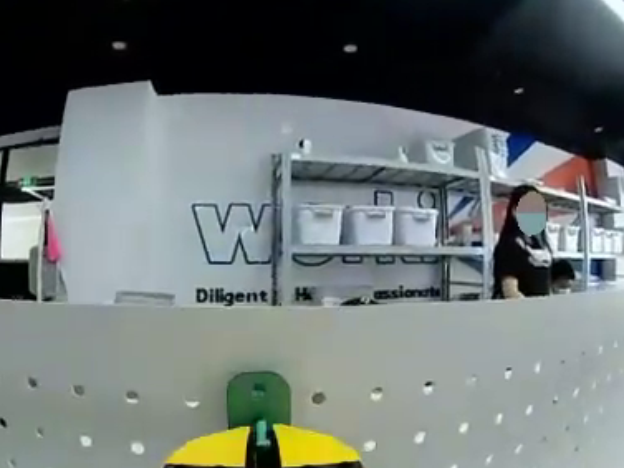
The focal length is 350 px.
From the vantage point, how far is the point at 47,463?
4.11 inches

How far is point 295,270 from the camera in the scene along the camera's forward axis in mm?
2657

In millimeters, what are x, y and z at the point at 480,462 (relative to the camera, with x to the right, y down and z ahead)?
(99, 120, 146)

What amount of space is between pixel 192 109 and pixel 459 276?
104.90 inches

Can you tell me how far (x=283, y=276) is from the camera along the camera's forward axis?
86.50 inches

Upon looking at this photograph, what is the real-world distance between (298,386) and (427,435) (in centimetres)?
7.2

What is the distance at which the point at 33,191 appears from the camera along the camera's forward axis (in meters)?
2.660

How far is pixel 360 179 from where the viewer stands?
2.700 m

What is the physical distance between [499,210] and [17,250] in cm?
456.6

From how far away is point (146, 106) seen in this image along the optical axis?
245.9 centimetres

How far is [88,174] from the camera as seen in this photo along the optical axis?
226.8 centimetres

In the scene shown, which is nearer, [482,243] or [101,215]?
[101,215]

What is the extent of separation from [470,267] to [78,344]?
10.548 ft

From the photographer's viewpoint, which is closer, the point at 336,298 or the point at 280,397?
the point at 280,397

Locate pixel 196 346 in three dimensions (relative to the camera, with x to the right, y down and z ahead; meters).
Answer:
(-0.044, 0.044, 0.125)

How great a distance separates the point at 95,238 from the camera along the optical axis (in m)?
2.235

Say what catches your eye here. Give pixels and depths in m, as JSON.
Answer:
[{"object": "person", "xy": [532, 250], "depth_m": 1.488}, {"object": "green hook", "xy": [259, 397], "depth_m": 0.120}, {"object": "white perforated mounting plate", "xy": [452, 401], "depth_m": 0.145}]

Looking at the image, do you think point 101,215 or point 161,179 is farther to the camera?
point 161,179
